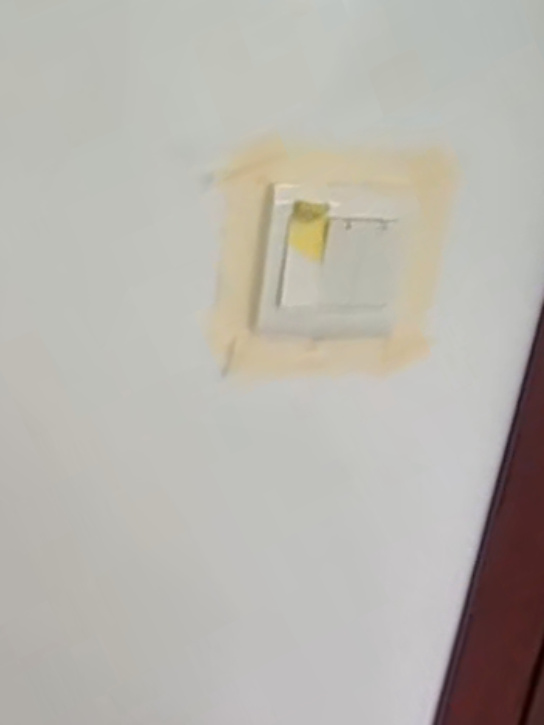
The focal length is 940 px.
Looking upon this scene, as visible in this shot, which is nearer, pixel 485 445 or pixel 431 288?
pixel 431 288

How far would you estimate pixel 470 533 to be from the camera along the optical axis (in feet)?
2.198

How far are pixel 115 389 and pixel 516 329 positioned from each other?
25.5 centimetres

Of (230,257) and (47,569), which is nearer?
(230,257)

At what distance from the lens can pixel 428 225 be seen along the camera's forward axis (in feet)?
1.787

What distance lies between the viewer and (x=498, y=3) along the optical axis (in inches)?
20.31

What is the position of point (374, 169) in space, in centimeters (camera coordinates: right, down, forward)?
(5.7, -10.7, 52.4)

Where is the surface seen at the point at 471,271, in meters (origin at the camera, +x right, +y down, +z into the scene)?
(0.118, -0.054, 0.565)

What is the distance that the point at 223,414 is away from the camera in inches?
24.39

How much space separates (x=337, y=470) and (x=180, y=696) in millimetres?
215

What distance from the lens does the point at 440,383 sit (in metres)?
0.598

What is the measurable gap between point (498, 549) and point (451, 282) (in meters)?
0.261

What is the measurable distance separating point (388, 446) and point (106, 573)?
214 millimetres

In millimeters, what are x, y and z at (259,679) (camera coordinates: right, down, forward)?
(-10, 239, 712)

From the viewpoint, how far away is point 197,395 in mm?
609

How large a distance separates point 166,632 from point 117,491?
0.386ft

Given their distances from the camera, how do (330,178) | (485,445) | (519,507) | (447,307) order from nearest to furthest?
(330,178)
(447,307)
(485,445)
(519,507)

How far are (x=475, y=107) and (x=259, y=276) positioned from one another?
0.154m

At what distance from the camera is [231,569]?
0.667m

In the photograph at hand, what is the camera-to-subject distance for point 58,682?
67.1 centimetres

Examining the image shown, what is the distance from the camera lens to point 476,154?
0.541 metres

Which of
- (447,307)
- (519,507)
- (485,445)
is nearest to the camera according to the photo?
(447,307)
